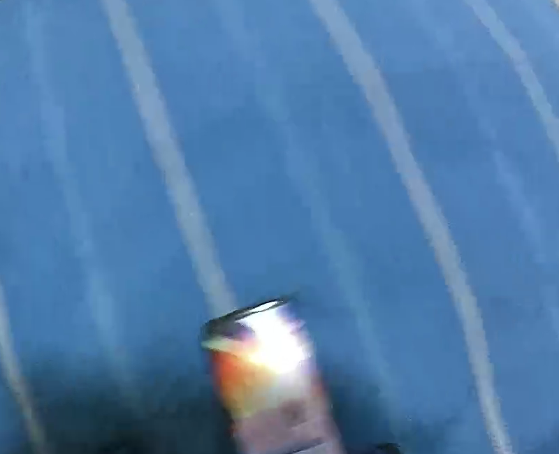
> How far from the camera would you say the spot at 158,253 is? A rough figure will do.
About 10 cm
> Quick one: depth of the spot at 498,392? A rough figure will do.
About 10 cm
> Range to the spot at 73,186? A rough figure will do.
About 10 cm
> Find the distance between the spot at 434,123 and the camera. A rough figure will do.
About 12 cm
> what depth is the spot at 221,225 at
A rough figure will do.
About 10 cm
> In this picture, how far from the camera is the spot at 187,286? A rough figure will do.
About 10 cm
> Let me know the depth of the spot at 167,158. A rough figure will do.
About 11 cm
